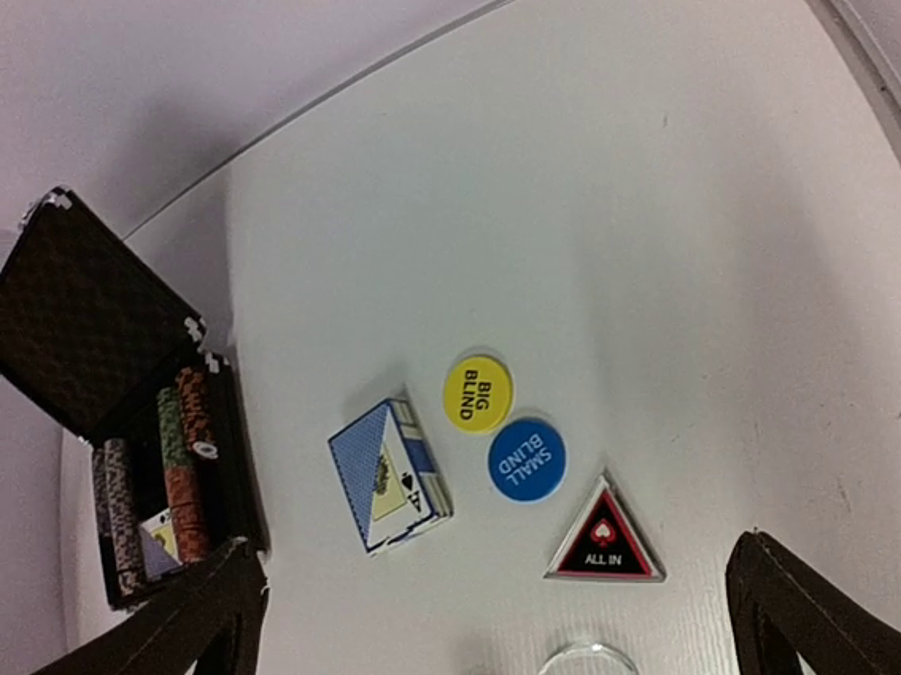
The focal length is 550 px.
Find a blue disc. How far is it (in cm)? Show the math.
Position in the image: (528, 450)
Opposite edges: (526, 420), (526, 501)
Span in pixels = 501 - 420 = 81 px
Actual span: about 5.0 cm
Distance = focal length * actual span / span in pixels = 550 * 5.0 / 81 = 34.0 cm
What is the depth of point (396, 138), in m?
0.47
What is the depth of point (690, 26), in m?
0.36
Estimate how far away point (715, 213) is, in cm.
31.3
